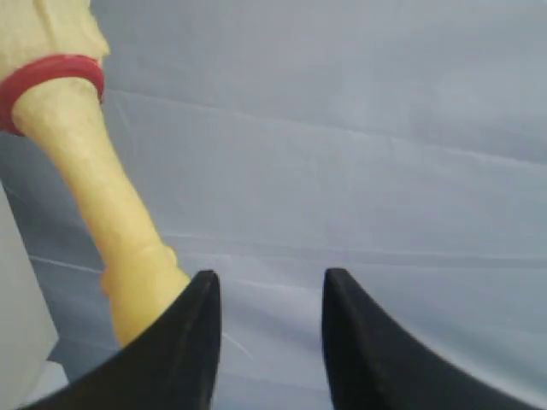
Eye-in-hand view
(1) How far from the camera would you say point (x=28, y=39) is?
Solution: 182 mm
(2) I want to know how far point (x=434, y=371) is from the camera.
Solution: 68 mm
(3) I want the one farther from the camera, point (x=332, y=127) or point (x=299, y=345).
Solution: Point (x=299, y=345)
(4) Assess if point (x=230, y=257) is at a larger distance from the camera than point (x=85, y=143). True or false?
Solution: True
(5) Tell me how far into the scene point (x=237, y=319) sits, measured from the camera.
Solution: 688 mm
